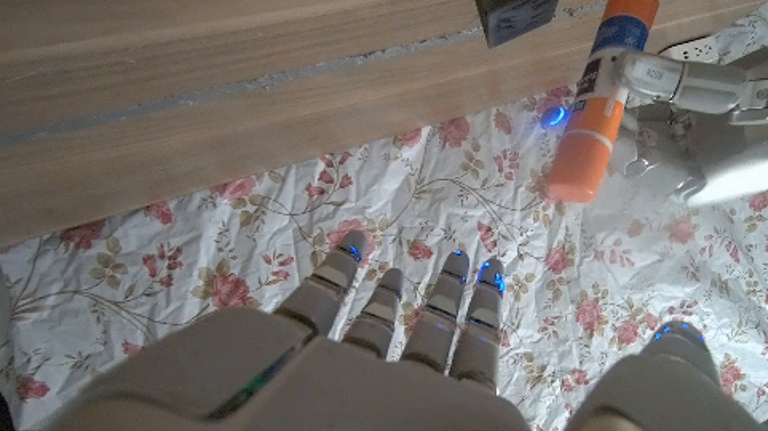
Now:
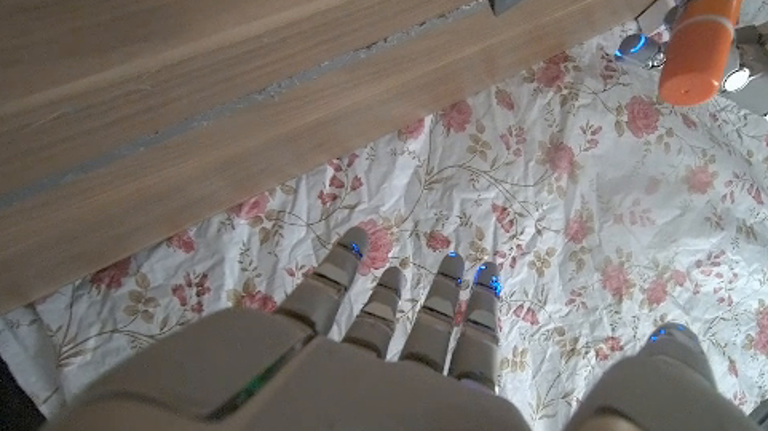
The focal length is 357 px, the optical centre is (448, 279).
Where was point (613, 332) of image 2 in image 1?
[581, 365]
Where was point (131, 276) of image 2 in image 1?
[103, 239]
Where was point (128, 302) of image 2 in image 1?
[95, 265]
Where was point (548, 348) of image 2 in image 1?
[515, 372]
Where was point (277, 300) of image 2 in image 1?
[249, 286]
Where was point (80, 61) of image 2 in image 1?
[62, 27]
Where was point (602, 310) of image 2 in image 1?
[572, 342]
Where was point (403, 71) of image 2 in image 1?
[401, 81]
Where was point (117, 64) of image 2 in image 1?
[101, 35]
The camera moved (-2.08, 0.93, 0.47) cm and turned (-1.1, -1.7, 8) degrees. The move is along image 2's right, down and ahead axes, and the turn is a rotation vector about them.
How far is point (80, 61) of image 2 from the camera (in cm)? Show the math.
Match in image 1: (62, 27)
Lens distortion: small, but non-square pixels can throw off triangulation
Estimated depth ≈ 20.0 cm
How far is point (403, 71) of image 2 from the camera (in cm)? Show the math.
Match in image 1: (401, 81)
Lens distortion: small, but non-square pixels can throw off triangulation
Estimated depth ≈ 41.8 cm
